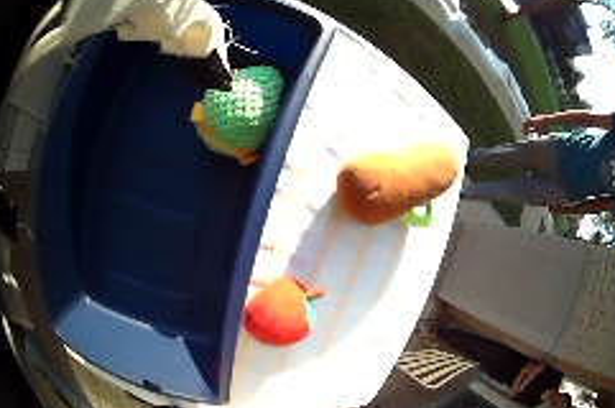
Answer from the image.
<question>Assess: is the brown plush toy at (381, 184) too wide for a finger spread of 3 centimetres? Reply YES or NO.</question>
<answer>YES</answer>
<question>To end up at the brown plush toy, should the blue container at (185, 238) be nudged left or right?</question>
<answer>right</answer>
